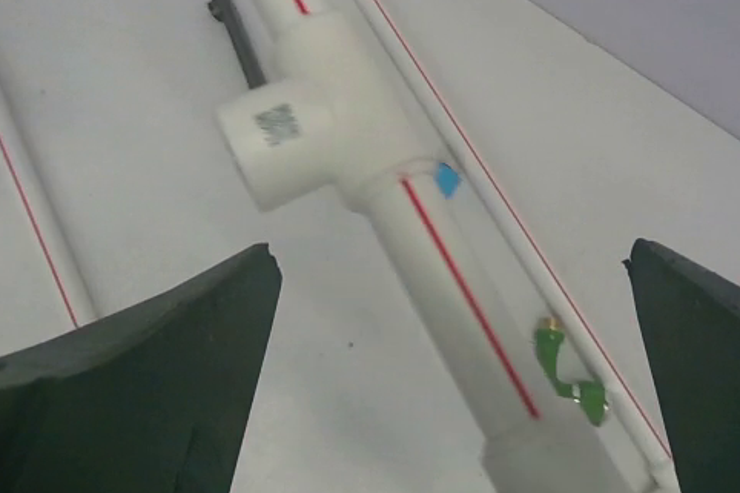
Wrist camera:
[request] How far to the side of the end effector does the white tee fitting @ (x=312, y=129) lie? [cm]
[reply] 4.2 centimeters left
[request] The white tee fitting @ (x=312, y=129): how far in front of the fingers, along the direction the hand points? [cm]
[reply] ~4.3 centimeters
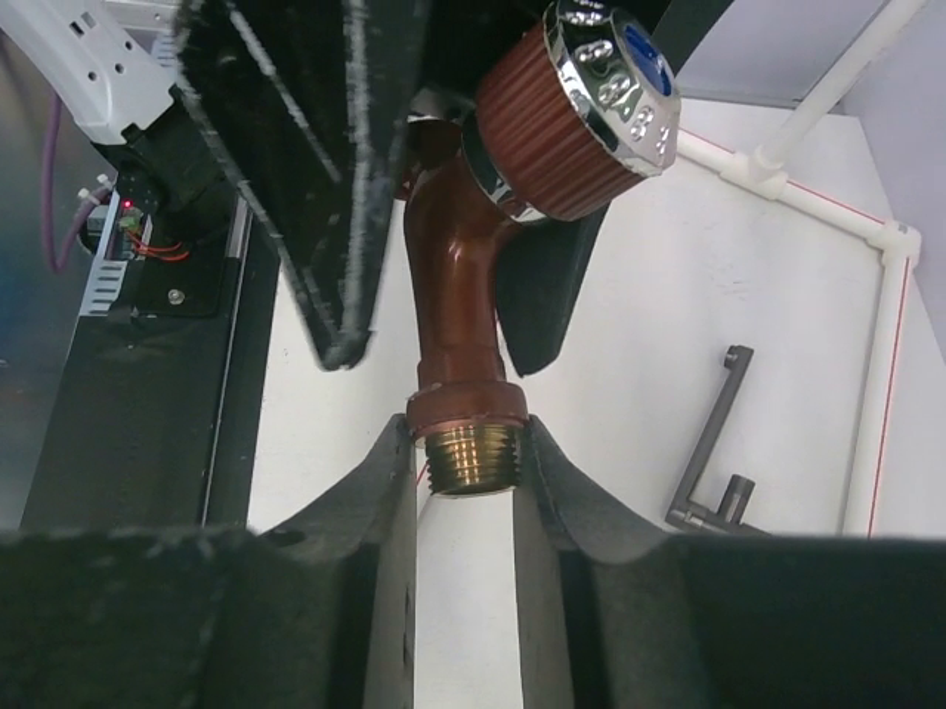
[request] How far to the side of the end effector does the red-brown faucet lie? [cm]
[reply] 1.9 centimeters right
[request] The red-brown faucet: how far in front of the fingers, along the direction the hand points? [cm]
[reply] ~1.5 centimeters
